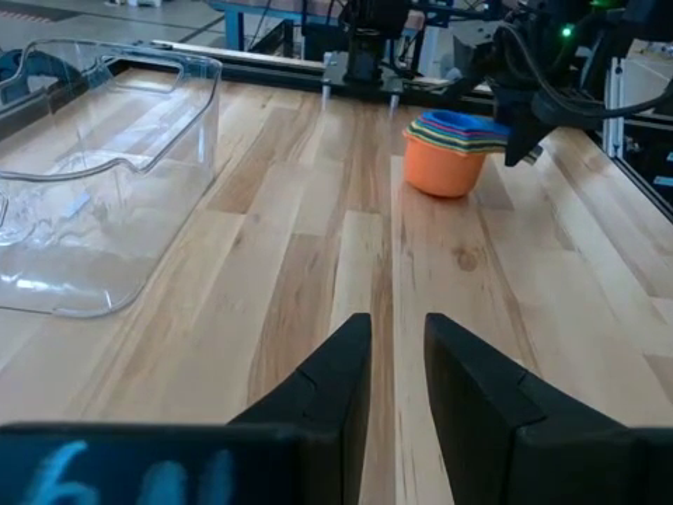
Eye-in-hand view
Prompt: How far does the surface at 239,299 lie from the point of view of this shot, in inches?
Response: 12.9 in

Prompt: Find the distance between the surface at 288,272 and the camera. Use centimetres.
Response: 35.6 cm

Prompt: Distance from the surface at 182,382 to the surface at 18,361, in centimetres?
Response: 9.5 cm

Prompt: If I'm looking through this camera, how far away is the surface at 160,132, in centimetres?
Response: 54.5 cm

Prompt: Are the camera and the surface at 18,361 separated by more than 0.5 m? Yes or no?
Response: no

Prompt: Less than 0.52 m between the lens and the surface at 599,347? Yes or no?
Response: yes

